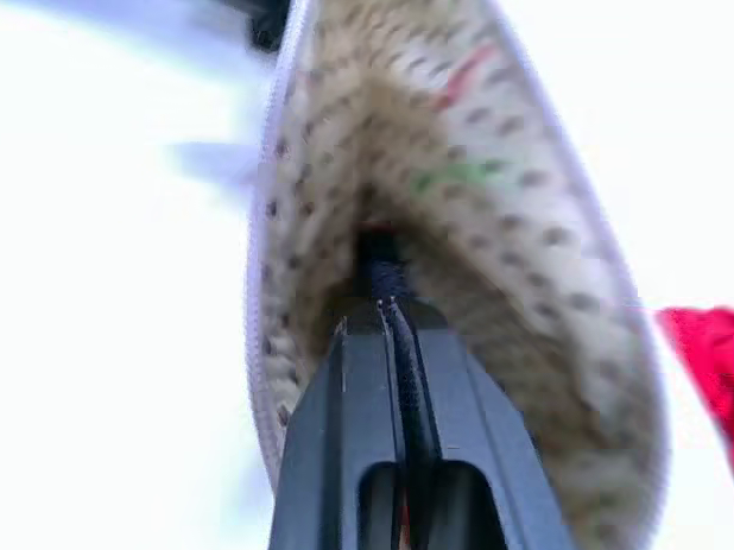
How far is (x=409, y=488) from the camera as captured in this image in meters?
0.065

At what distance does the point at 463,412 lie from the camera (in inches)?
2.48

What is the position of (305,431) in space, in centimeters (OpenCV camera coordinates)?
(-0.8, 2.1, 6.2)

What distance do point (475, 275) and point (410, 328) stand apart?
0.190 feet

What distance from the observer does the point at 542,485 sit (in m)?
0.056

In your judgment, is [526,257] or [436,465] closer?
[436,465]

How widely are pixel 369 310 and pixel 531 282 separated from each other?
4.6 cm

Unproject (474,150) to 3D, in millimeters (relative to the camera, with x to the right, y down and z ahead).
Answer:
(25, -30, 111)

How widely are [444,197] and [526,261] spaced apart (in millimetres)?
29

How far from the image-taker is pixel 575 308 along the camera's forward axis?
9.8 centimetres

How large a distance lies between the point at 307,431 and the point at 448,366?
0.074ft

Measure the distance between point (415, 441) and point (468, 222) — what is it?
0.072 metres

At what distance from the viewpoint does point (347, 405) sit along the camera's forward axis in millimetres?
63

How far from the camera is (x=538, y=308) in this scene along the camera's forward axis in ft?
0.359

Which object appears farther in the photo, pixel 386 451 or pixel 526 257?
pixel 526 257

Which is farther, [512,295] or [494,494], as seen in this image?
[512,295]

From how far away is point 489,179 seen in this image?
0.363 feet

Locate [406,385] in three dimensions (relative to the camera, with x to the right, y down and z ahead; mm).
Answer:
(6, 16, 70)

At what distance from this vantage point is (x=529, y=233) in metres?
0.105

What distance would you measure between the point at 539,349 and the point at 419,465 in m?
0.064

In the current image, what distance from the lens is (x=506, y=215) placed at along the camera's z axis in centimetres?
11.0
